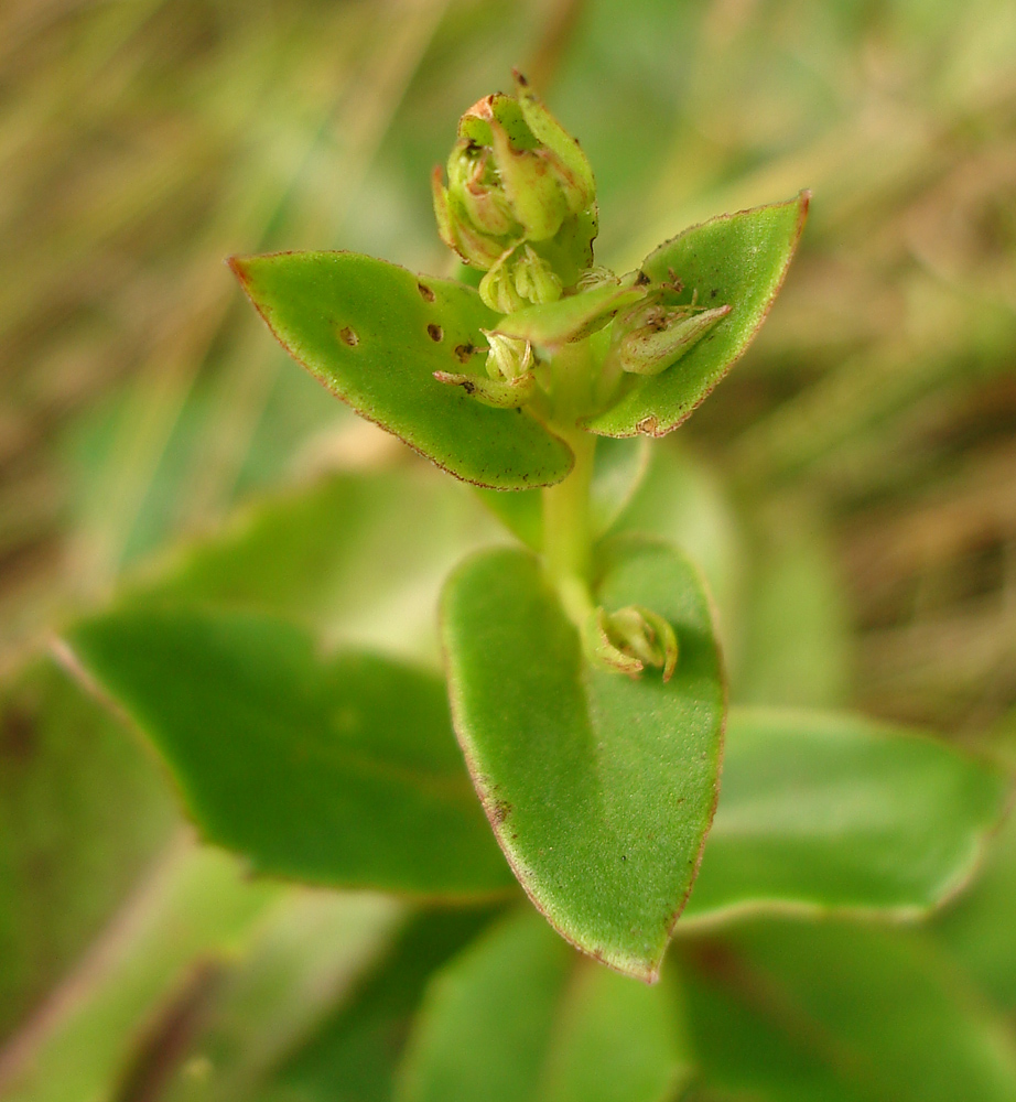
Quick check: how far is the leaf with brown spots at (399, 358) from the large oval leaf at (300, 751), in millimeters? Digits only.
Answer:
33
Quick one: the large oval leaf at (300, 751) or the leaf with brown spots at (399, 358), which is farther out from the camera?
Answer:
large oval leaf
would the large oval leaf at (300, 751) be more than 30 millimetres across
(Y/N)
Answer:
N
